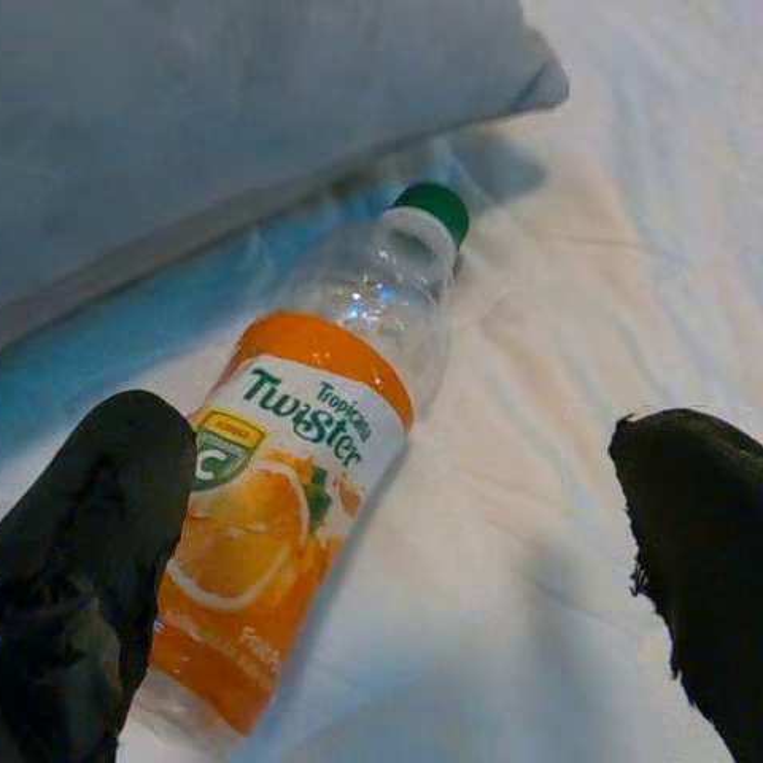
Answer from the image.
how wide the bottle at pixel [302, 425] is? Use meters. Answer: 0.051 m
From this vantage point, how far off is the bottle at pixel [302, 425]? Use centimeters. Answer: 16.8 cm
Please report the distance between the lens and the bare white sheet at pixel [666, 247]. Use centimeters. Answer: 26.5 cm
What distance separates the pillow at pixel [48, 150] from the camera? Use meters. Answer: 0.139 m
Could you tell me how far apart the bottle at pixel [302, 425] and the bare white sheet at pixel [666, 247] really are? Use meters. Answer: 0.183 m
